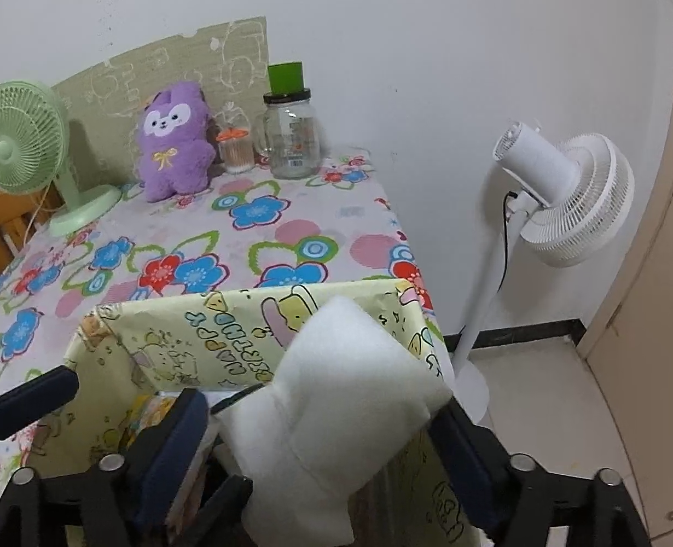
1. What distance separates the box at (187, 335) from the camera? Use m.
0.180 metres
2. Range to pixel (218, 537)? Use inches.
2.6 inches
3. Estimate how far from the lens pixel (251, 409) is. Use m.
0.127 metres
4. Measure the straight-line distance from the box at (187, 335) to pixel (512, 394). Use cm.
110.5 centimetres
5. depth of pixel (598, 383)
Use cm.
94.1 centimetres
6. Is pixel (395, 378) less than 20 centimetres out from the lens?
yep
